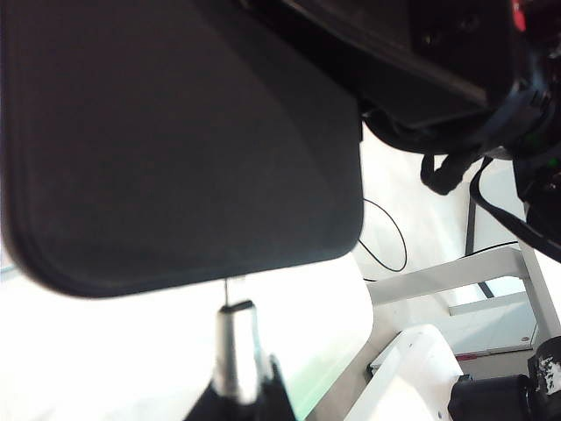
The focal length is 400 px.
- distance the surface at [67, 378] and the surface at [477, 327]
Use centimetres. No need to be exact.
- Around 157 cm
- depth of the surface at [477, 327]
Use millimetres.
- Around 1508 mm
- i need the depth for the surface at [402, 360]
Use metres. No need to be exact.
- Around 0.35 m
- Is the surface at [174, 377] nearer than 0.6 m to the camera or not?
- Yes
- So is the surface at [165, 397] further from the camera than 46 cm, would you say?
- No
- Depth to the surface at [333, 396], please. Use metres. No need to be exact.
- Around 1.27 m
